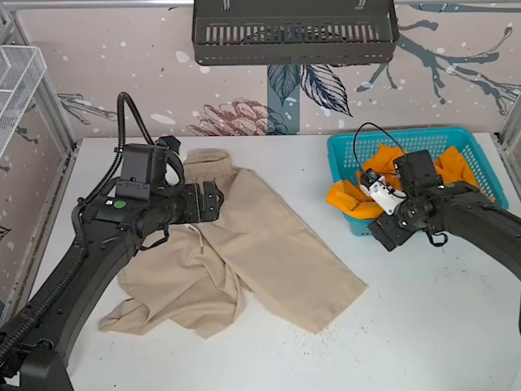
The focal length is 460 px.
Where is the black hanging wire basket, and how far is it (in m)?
(224, 35), 0.951 m
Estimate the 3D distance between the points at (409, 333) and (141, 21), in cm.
85.9
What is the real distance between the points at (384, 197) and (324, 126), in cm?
40.6
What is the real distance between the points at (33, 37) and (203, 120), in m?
0.437
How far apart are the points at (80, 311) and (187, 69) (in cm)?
73.7
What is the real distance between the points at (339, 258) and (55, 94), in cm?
80.0
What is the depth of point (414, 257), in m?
0.984
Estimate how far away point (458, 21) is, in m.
1.017
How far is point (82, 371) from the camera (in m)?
0.859
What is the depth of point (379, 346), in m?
0.882
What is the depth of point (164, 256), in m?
0.980
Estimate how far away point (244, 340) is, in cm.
89.1
